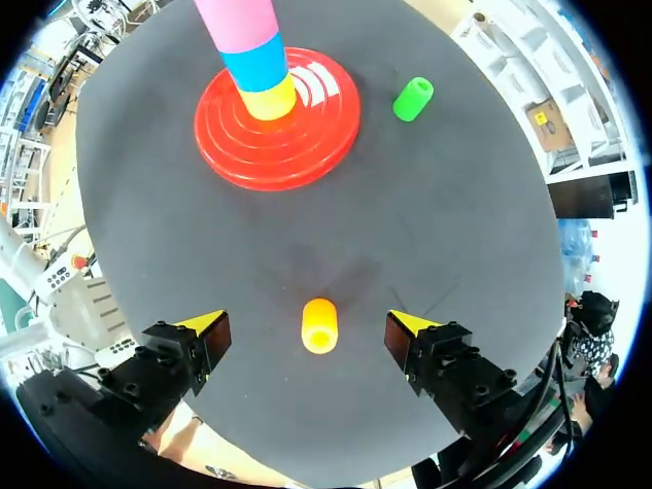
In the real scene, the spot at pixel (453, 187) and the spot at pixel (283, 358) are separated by 10.2 inches, point to point.
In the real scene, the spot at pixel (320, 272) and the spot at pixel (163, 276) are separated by 7.1 inches, point to point.
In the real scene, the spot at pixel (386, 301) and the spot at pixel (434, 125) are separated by 7.9 inches, point to point.
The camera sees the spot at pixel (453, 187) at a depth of 8.0 inches.
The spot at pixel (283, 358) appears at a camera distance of 8.1 inches.
